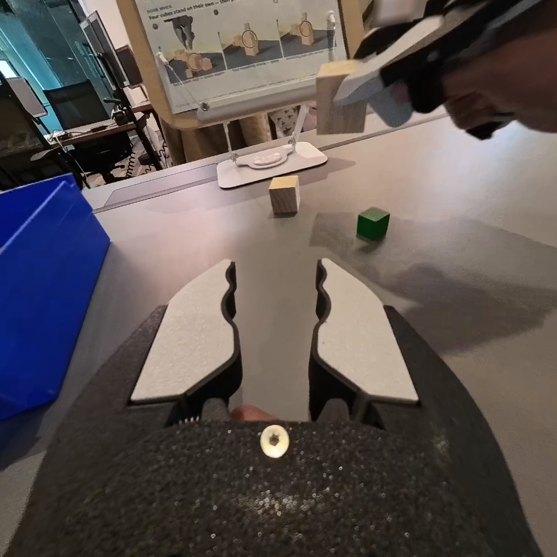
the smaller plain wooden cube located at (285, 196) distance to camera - 334 millimetres.
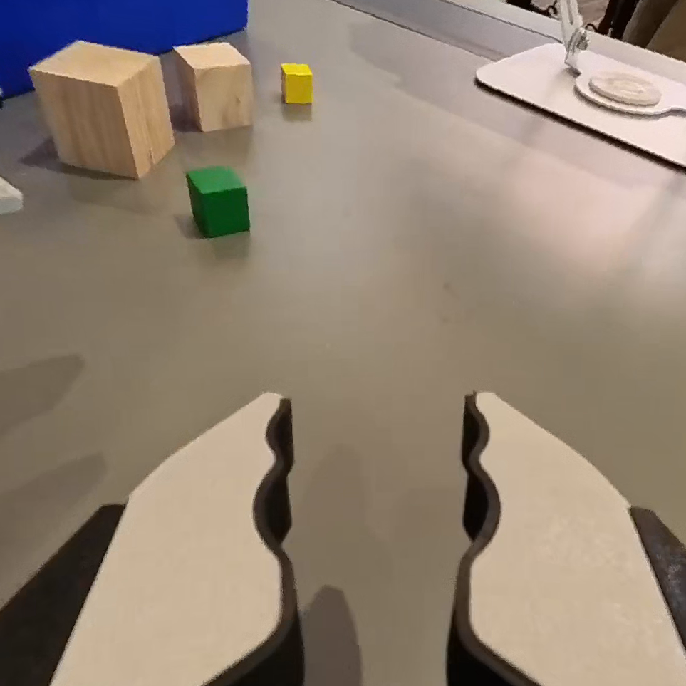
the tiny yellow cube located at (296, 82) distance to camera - 465 millimetres.
